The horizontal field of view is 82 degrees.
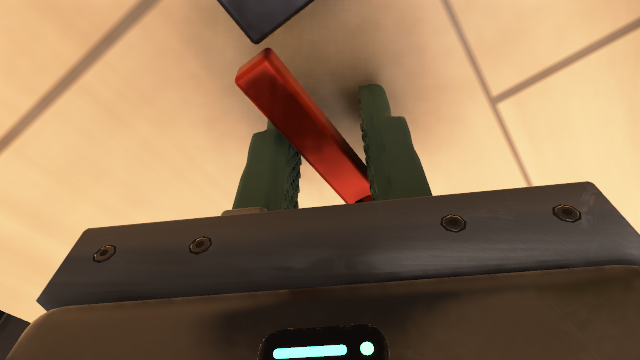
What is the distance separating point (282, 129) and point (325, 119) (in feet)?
0.049

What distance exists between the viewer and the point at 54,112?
16.1cm

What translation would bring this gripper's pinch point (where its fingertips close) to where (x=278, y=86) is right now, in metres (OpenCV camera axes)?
(-0.017, 0.002, -0.050)

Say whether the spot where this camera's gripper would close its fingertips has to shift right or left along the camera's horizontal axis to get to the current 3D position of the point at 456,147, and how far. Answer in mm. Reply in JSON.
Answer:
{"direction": "right", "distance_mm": 61}

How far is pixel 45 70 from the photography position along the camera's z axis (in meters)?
0.149

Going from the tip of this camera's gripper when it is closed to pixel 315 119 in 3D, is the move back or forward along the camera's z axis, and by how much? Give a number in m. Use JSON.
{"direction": "back", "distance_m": 0.042}

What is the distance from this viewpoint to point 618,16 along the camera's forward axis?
0.455ft

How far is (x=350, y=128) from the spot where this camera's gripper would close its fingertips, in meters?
0.014

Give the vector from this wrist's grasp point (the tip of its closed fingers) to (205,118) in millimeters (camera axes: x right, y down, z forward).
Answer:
(-55, 3, 3)

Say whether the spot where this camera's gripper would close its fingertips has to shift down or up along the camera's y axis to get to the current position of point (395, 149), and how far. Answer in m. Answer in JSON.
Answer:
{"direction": "down", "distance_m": 0.021}

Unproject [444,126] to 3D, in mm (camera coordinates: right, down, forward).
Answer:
(57, -24, 169)

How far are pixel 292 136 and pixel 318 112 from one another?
12mm

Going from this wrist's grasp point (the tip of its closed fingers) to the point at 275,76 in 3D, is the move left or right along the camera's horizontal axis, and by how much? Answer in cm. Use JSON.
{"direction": "left", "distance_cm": 1.7}

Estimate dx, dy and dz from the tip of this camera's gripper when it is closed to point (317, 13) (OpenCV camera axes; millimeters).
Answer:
(-5, -31, -24)

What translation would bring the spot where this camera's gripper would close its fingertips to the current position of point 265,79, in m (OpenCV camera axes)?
(-0.020, 0.001, -0.052)

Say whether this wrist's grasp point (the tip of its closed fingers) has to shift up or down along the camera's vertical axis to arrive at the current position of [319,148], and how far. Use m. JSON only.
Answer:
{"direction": "down", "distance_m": 0.020}

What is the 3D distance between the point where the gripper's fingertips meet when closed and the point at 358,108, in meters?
0.013

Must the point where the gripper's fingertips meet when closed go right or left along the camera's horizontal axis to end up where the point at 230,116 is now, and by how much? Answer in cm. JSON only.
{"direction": "left", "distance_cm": 4.4}

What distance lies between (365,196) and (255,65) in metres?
0.063

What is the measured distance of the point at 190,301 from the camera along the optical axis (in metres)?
0.065
